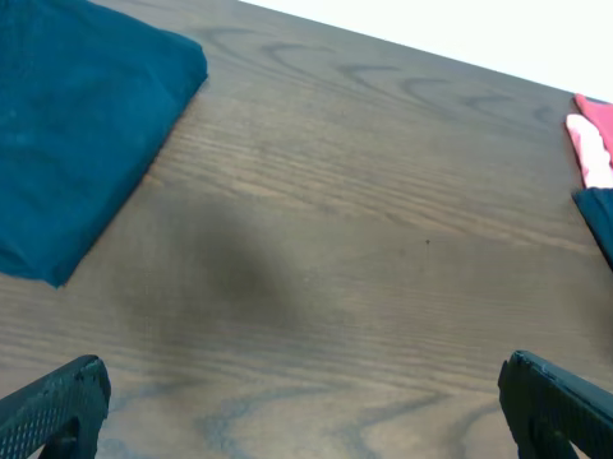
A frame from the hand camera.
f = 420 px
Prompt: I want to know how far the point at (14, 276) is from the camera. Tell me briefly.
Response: Approximately 328 mm.

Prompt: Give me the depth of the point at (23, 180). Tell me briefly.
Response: Its depth is about 338 mm.

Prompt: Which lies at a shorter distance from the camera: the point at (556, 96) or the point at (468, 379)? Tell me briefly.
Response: The point at (468, 379).

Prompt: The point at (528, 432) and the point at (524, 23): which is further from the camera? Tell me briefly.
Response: The point at (524, 23), by depth.

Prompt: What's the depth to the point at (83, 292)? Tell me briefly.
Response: The camera is 337 mm from the point at (83, 292).

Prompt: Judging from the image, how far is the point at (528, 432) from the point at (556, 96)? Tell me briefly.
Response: Just about 776 mm.

